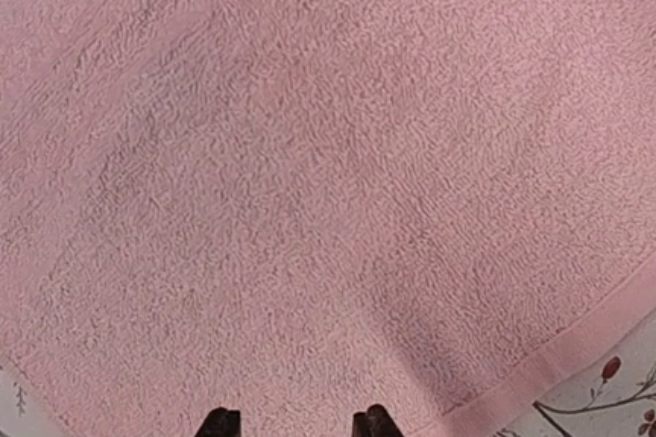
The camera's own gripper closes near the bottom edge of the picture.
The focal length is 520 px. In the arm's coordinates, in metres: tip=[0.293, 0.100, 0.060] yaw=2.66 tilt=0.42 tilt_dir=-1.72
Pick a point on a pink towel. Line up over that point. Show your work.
Pink towel: at (298, 114)
Spot straight below the gripper: (320, 332)
Offset right in the image: about -0.006 m
Offset up in the image: about 0.063 m
Image right, in the arm's axes = (cos(yaw), sin(yaw)) = (cos(2.66), sin(2.66)) = (-0.886, 0.463)
Image up, in the arm's axes = (-sin(yaw), cos(yaw)) = (-0.463, -0.886)
Move = offset right * image right + offset up * image up = -0.006 * (-0.886, 0.463) + 0.063 * (-0.463, -0.886) = (-0.024, -0.059) m
Goal = tip + move = (0.293, 0.100) + (-0.024, -0.059) = (0.269, 0.041) m
Length of the move = sqrt((-0.024)^2 + (-0.059)^2) = 0.064 m
Lined up to begin with (within 0.02 m)? 0.064 >= 0.02, so no
